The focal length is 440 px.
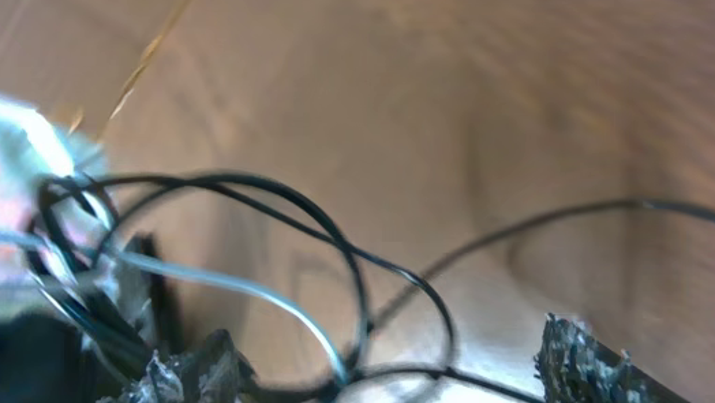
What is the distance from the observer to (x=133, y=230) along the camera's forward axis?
0.630 meters

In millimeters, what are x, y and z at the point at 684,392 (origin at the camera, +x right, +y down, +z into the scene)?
(155, 91, 200)

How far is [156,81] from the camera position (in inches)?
29.35

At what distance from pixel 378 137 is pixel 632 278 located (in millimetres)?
221

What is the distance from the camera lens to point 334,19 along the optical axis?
0.477m

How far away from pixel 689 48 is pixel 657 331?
0.529ft

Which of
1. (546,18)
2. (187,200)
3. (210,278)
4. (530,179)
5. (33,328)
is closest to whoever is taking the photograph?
(530,179)

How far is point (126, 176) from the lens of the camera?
70.2cm

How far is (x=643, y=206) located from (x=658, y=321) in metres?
0.062

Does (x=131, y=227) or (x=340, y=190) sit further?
(x=131, y=227)

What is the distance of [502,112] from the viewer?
1.019 ft

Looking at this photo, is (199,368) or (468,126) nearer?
(199,368)

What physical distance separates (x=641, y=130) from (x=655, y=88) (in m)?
0.027

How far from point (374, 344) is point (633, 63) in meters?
0.251

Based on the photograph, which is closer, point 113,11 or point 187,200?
point 187,200

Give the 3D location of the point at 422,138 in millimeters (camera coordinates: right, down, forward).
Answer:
(52, -49, 350)

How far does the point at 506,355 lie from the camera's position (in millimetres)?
257

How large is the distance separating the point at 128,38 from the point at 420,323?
730 mm

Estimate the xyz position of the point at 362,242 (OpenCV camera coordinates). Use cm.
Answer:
(0.4, 3.3, 35.7)

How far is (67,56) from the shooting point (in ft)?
2.454

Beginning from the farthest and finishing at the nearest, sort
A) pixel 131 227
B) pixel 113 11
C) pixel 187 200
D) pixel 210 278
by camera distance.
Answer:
pixel 113 11 > pixel 131 227 > pixel 187 200 > pixel 210 278

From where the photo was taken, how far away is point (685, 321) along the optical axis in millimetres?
208

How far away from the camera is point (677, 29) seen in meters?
0.253
